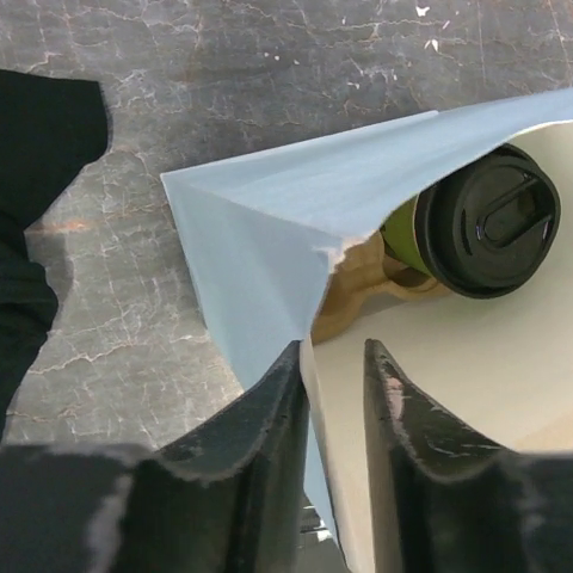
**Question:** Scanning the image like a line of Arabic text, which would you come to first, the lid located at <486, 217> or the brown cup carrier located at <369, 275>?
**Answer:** the lid

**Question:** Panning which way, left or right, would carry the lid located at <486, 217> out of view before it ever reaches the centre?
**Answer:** left

